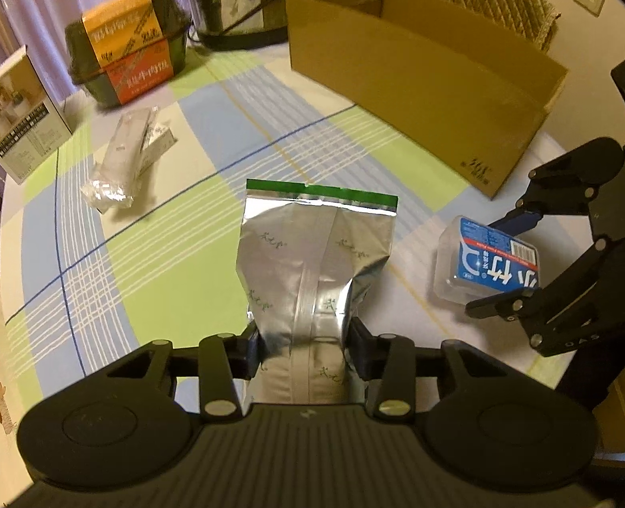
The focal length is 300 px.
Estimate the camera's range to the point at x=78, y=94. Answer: 0.397 m.
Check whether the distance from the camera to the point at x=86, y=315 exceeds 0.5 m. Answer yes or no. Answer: No.
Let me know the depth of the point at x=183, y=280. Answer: 0.240 m.
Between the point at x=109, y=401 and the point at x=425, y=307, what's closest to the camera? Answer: The point at x=109, y=401.
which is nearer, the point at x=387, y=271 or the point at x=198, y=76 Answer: The point at x=387, y=271.
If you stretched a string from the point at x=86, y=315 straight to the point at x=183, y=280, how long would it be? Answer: 0.115 m.
